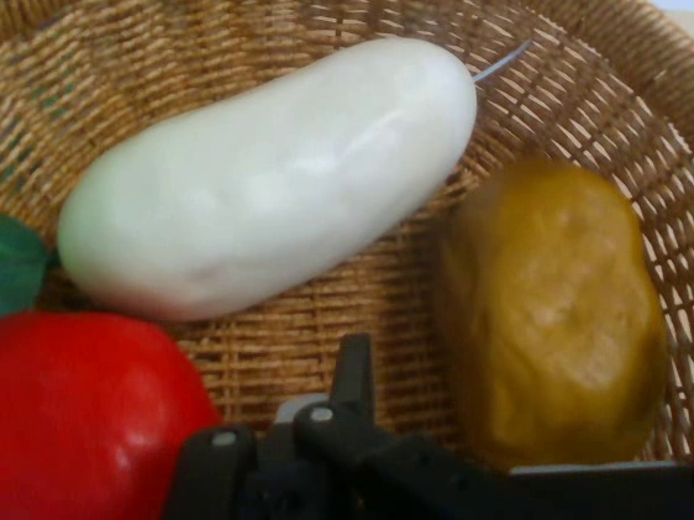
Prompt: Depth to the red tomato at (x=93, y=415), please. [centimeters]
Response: 15.8

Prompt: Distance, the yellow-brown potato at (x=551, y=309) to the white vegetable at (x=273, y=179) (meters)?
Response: 0.079

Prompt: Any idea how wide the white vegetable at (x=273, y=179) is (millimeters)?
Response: 56

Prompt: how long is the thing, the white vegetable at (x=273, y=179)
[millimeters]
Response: 125

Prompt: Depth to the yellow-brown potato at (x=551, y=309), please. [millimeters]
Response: 193

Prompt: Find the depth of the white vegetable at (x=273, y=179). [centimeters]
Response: 19.3

